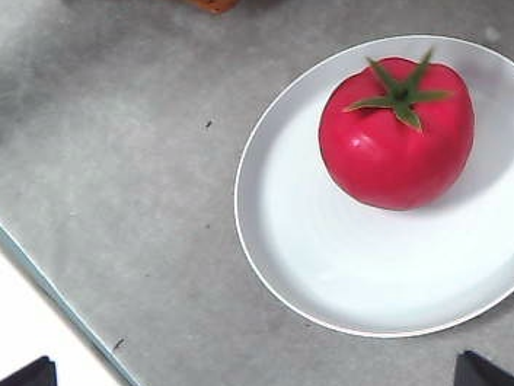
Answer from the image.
Question: Which word, left or right, makes 'the tomato located at (398, 120) is not to the ___ of the gripper' true from the camera's view?
Answer: left

Question: After a vertical cut through the gripper's center, which piece, left or right, should I keep to hold on to the tomato located at (398, 120)?
Answer: right

